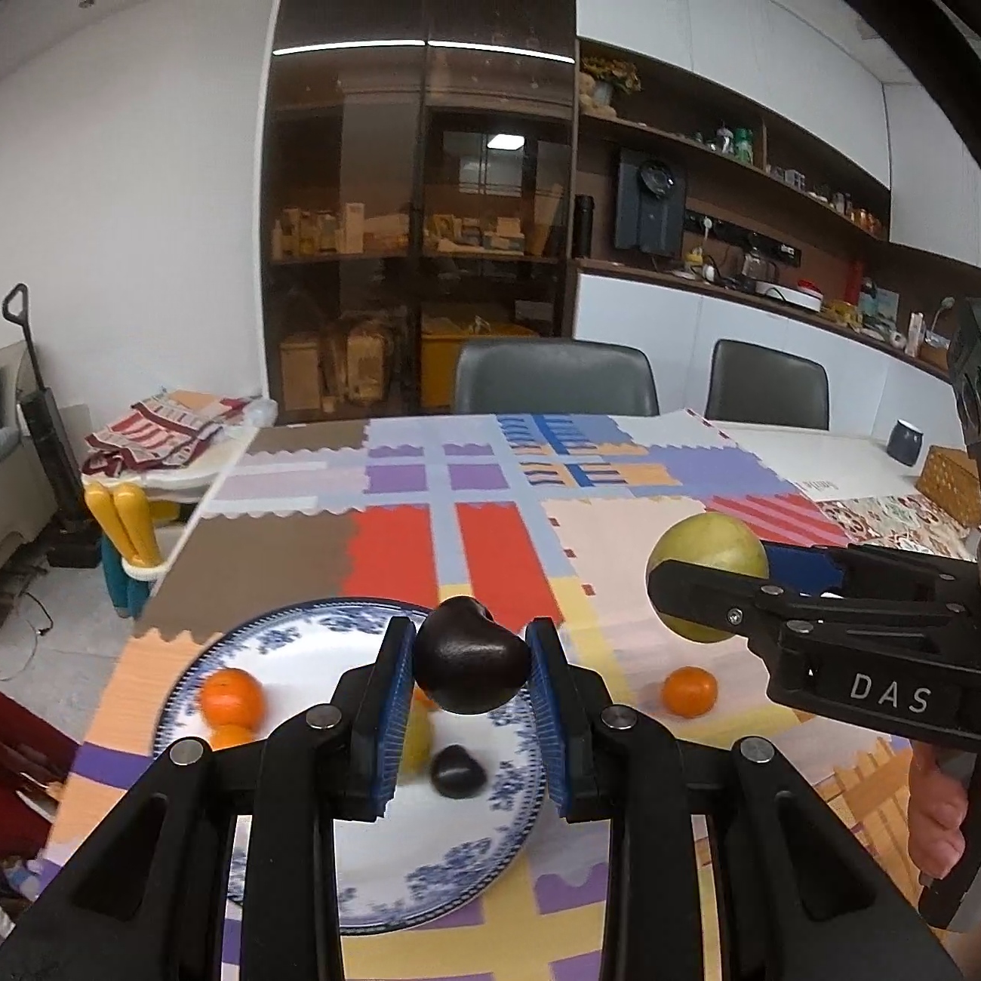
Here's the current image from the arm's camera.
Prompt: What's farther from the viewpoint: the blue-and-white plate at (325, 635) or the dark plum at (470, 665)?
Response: blue-and-white plate

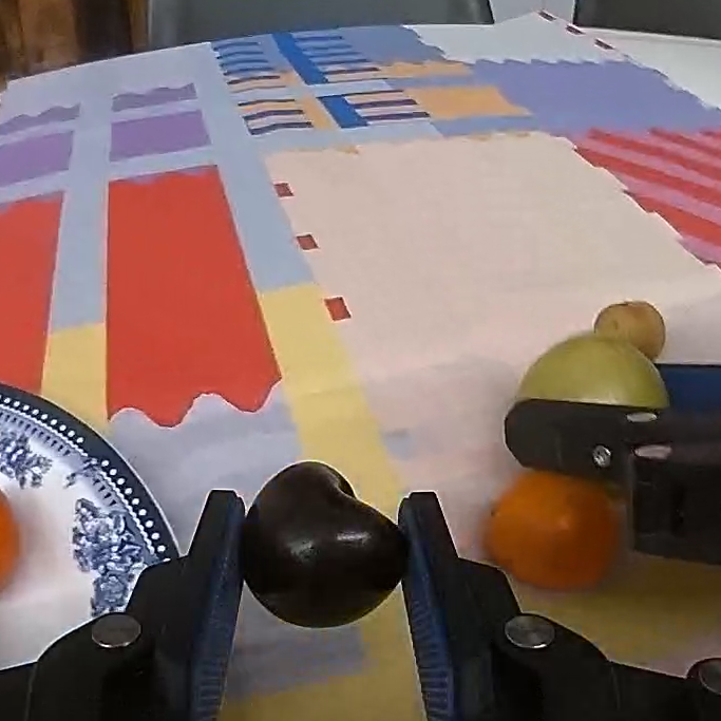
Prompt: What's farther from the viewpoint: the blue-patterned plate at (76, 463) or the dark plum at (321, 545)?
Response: blue-patterned plate

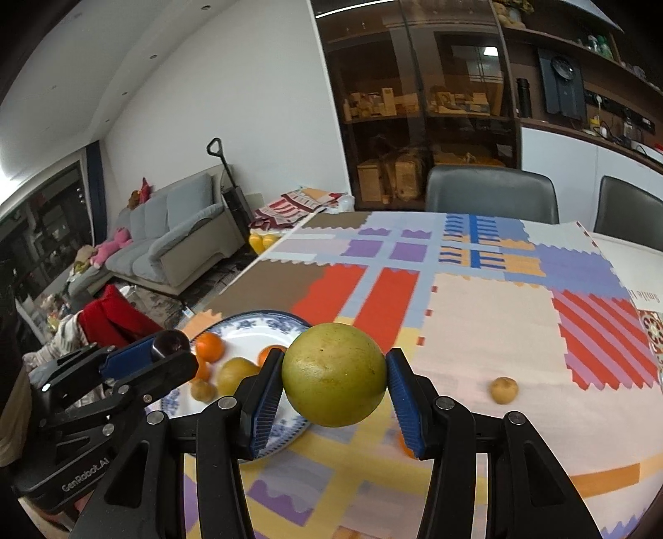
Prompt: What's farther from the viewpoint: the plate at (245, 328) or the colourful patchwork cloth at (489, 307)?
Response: plate

